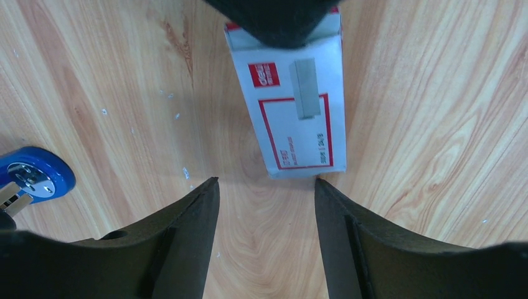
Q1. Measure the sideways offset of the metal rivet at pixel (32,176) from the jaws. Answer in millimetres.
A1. 143 millimetres to the left

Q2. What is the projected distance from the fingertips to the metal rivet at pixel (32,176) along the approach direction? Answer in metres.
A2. ~0.010 metres

